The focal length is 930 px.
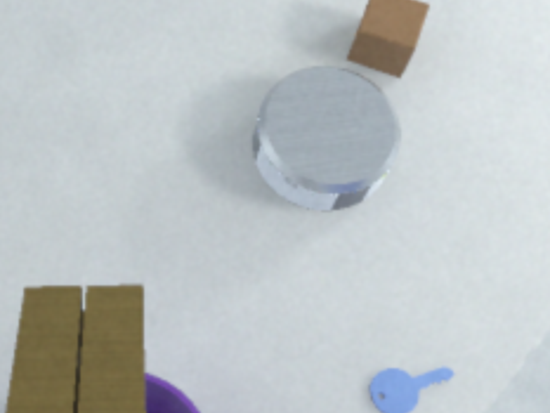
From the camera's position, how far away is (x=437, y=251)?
574mm

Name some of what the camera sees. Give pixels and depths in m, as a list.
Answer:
- key (402, 388): 0.537 m
- block (388, 31): 0.586 m
- can (326, 138): 0.554 m

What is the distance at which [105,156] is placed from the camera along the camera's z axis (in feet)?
1.86

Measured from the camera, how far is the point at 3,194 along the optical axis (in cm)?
54.8

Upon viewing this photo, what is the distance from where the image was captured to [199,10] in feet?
2.02

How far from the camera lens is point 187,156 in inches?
22.64

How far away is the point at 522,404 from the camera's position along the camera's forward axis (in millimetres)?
1381

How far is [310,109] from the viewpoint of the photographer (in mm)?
559

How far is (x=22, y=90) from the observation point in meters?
0.58
